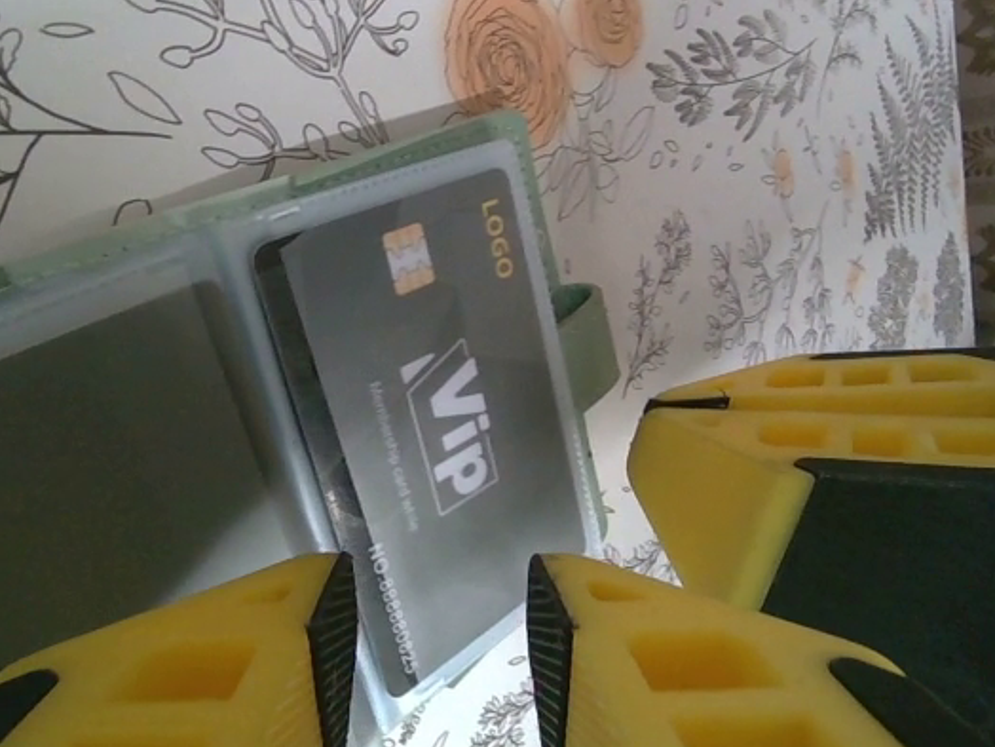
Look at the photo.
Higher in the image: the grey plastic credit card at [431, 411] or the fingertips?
the grey plastic credit card at [431, 411]
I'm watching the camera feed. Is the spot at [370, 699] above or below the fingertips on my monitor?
below
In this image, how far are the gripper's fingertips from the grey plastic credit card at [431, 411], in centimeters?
4.3
